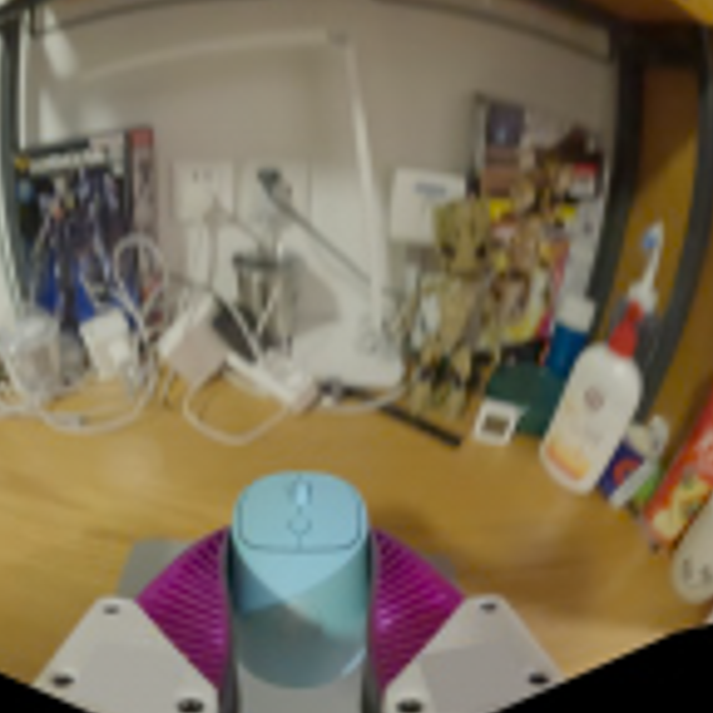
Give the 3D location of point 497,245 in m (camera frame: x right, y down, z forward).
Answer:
(0.180, -0.139, 0.513)

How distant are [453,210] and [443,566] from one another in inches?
14.13

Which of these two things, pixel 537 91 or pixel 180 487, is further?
pixel 537 91

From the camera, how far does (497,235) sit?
0.51m

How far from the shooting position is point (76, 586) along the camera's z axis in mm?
249

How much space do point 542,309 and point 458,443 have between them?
0.24 metres

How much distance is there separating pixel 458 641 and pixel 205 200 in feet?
1.86

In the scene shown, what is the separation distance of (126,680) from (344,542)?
80mm

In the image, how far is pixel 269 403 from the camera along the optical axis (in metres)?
0.49

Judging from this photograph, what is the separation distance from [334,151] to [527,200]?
0.820 ft

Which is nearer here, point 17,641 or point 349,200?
point 17,641

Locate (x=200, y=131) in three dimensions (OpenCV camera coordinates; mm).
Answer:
(-192, -295, 481)

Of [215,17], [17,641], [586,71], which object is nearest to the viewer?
[17,641]

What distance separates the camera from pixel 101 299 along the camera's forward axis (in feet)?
1.66

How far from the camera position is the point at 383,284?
59.0 centimetres

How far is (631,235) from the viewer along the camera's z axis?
1.687 ft

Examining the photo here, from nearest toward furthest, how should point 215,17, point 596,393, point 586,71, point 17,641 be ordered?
point 17,641, point 596,393, point 215,17, point 586,71

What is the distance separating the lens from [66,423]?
0.40 metres

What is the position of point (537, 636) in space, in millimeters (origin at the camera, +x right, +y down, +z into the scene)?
(152, 215, 264)

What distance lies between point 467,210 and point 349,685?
17.82 inches

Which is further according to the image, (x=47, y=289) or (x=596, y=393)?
(x=47, y=289)

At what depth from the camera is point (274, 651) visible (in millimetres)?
125

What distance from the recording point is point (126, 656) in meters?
0.07
